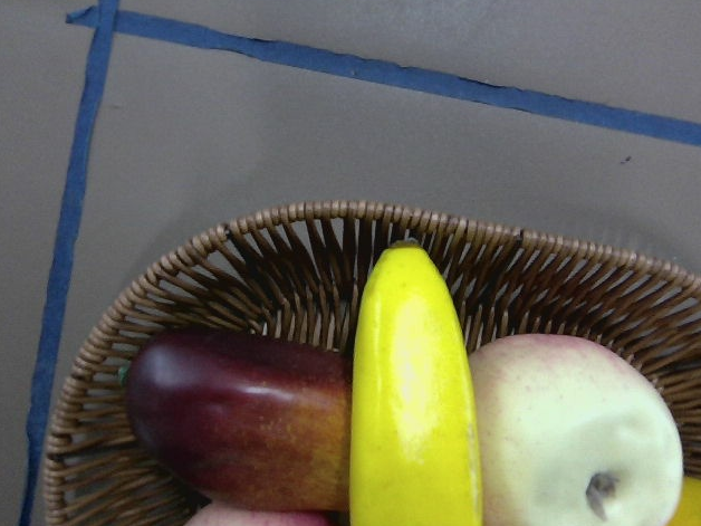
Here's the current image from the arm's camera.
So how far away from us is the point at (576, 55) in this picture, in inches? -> 9.0 inches
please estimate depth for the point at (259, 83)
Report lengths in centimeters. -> 23.1 centimeters
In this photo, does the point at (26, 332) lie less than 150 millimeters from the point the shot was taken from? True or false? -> false
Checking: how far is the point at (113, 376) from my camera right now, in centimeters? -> 20.7 centimeters
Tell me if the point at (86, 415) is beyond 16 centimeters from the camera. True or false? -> true
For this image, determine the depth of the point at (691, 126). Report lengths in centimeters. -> 23.1 centimeters
